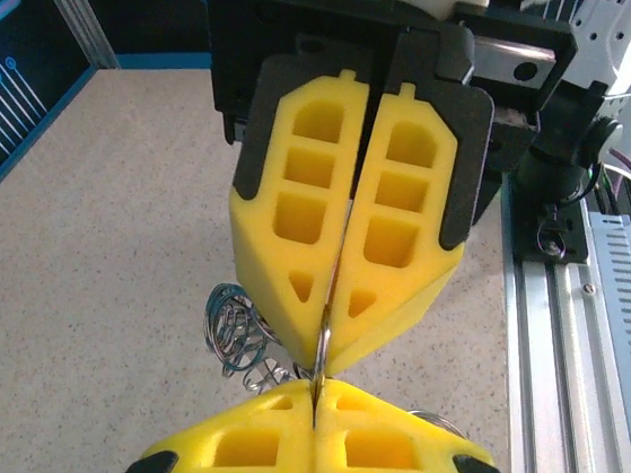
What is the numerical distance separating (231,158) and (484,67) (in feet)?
1.701

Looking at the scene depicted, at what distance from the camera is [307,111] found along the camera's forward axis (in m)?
0.101

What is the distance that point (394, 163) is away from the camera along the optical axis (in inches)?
3.82

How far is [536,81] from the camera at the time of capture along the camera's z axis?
0.124m

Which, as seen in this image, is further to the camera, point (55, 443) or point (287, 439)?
point (55, 443)

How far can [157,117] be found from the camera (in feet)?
2.292

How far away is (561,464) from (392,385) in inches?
5.55

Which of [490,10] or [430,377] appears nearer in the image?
[490,10]

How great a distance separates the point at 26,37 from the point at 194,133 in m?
0.351

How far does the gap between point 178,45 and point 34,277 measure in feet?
1.688

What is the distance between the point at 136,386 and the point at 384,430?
0.414 metres

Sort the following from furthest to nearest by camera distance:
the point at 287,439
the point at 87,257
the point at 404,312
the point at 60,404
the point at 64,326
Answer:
the point at 87,257 > the point at 64,326 > the point at 60,404 > the point at 404,312 > the point at 287,439

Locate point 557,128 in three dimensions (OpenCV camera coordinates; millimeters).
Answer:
(217, -97, 397)

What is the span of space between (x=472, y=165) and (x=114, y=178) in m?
0.616

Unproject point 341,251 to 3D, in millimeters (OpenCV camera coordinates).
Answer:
(5, 3, 93)

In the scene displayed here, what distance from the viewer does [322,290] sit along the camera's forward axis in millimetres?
90

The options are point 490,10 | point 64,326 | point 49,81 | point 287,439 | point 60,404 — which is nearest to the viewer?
point 287,439

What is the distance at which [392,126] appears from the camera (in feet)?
0.324

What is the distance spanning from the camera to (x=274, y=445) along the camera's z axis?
70 mm

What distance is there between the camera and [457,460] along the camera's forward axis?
6.1cm

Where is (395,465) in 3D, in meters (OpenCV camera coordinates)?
(0.013, 0.038, 0.072)

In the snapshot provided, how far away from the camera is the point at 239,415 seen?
0.073 m

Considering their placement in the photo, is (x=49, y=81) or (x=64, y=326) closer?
(x=64, y=326)
